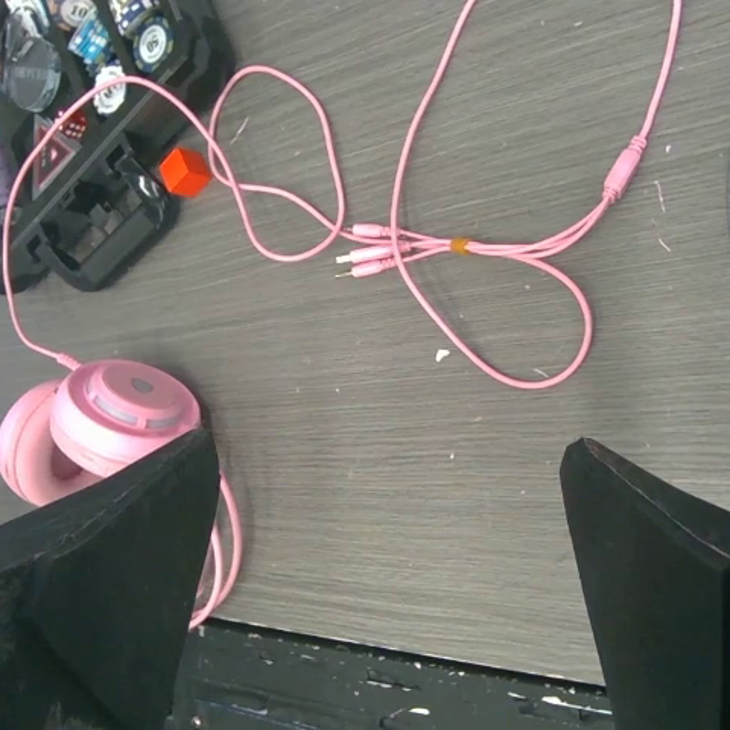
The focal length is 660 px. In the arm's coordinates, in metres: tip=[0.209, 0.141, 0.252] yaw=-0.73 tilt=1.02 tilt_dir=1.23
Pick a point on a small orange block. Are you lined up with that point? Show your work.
Small orange block: at (187, 175)
Going straight down, the gripper lands at: (628, 419)
Offset right in the image: about -0.309 m
Offset up in the image: about 0.179 m
Image right, in the arm's axes = (cos(yaw), sin(yaw)) = (cos(-0.73), sin(-0.73)) = (0.745, -0.667)
Image up, in the arm's axes = (-sin(yaw), cos(yaw)) = (0.667, 0.745)
Move = offset right * image right + offset up * image up = -0.309 * (0.745, -0.667) + 0.179 * (0.667, 0.745) = (-0.111, 0.339) m
Goal = tip + move = (0.209, 0.141) + (-0.111, 0.339) = (0.098, 0.480) m
Length of the move = sqrt((-0.111)^2 + 0.339^2) = 0.357 m
Lined up (within 0.02 m)? 0.357 >= 0.02, so no
